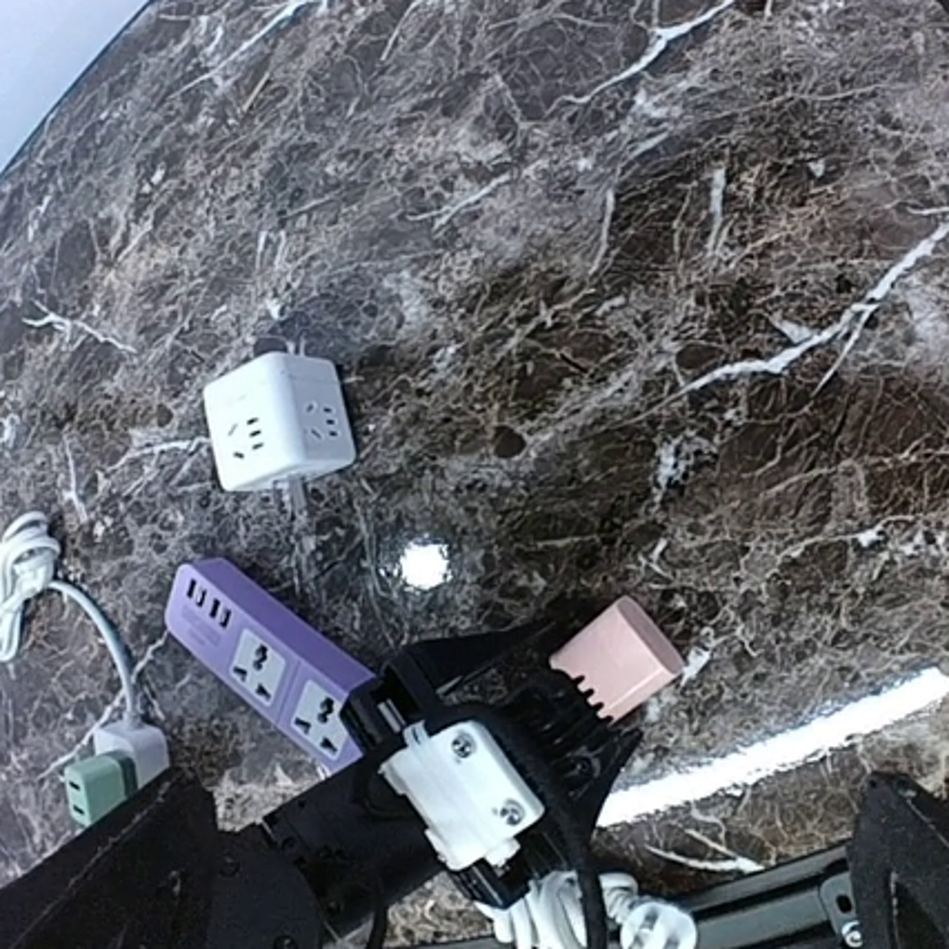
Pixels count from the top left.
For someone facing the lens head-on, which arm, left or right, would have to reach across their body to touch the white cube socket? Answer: left
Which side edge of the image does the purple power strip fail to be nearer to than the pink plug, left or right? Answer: right
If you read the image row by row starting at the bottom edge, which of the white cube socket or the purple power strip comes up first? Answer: the purple power strip
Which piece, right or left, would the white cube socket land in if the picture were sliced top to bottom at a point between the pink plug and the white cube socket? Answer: left
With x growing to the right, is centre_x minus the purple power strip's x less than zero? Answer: no
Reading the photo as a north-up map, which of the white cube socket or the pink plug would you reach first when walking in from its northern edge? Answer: the white cube socket
